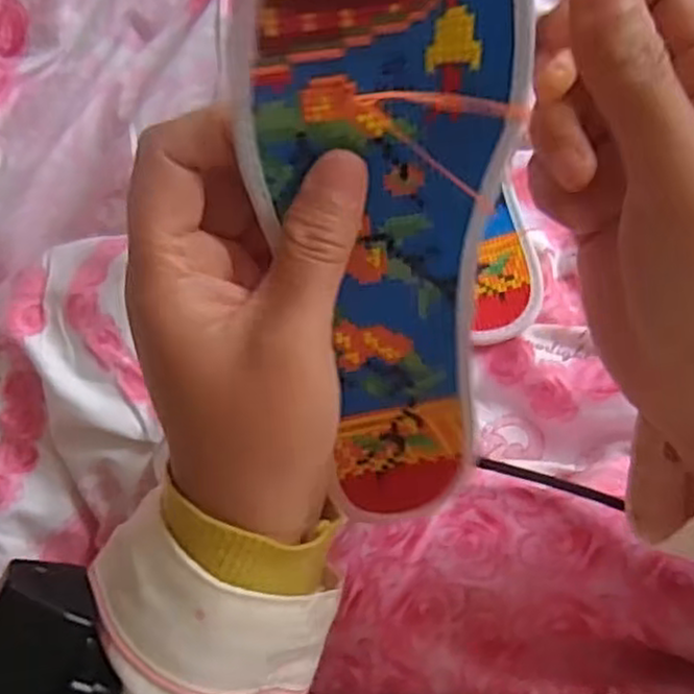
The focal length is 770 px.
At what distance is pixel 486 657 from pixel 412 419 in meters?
0.103

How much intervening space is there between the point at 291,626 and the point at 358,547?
99 millimetres

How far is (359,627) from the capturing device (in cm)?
31.7

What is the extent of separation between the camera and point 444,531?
0.334 meters

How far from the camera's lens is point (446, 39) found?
0.204 meters

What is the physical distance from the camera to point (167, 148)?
0.216 meters

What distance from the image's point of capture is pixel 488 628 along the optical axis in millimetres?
304

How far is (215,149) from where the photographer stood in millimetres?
220

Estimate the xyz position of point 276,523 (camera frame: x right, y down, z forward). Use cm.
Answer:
(-2.1, 5.4, 23.3)

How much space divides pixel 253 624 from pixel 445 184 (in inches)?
5.81

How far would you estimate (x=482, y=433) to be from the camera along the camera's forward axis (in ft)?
1.243

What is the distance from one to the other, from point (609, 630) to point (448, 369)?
0.390 ft

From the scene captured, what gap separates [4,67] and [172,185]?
0.465 meters

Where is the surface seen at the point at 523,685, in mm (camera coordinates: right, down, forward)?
(68, 130, 292)

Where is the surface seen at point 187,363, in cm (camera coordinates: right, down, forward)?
(-4.4, 0.5, 21.5)

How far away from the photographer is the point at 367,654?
0.313 metres

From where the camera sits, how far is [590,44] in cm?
18.9
